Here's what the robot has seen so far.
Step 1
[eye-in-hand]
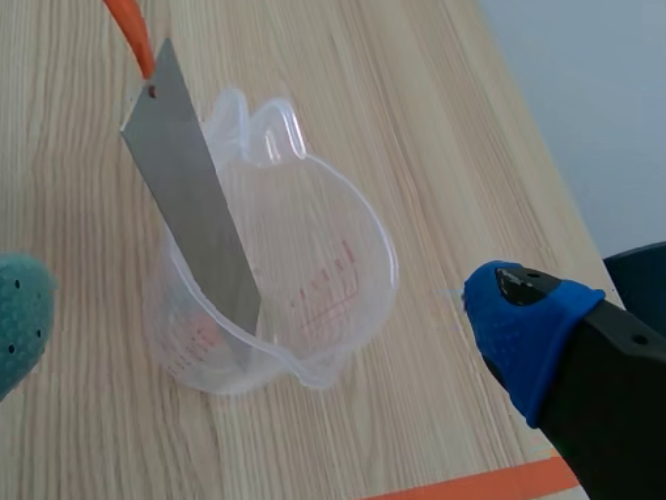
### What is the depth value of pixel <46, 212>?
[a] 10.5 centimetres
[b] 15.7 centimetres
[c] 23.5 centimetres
[c]

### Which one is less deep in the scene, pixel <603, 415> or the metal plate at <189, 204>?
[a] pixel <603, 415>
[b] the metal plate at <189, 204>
[a]

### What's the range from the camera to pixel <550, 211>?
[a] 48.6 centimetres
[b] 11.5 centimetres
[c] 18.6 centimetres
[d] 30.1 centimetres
[a]

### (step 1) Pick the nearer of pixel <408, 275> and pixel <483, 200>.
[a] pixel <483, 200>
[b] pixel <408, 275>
[b]

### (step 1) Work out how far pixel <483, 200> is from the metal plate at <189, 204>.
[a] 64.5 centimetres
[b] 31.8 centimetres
[b]

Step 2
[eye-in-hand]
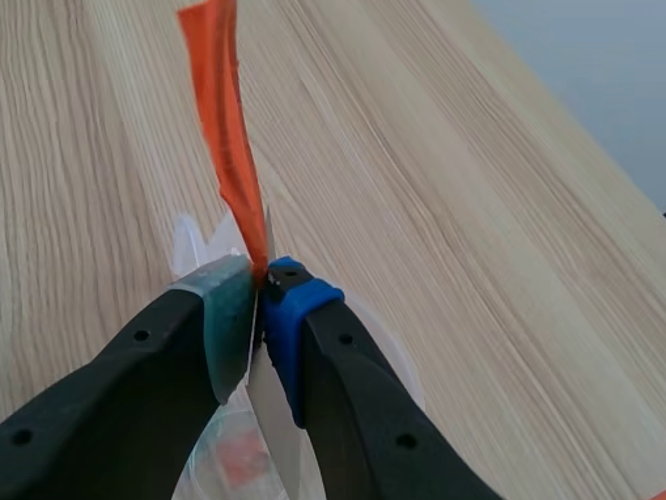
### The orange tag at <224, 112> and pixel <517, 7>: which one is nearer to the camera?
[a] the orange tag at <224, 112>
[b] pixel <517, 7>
[a]

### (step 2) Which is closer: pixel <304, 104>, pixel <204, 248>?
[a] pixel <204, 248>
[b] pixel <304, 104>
[a]

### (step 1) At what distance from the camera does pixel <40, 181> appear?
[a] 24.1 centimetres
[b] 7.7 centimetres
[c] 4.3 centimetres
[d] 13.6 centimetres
[a]

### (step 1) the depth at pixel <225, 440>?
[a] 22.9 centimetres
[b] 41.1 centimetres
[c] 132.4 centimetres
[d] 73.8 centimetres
[a]

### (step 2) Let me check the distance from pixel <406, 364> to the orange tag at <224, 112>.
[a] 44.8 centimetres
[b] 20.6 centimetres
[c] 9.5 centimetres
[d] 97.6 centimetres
[b]

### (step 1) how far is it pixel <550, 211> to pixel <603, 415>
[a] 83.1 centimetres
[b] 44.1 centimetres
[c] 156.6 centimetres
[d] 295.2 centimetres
[b]

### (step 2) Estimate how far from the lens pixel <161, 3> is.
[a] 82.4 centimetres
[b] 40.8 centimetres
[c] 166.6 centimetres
[b]

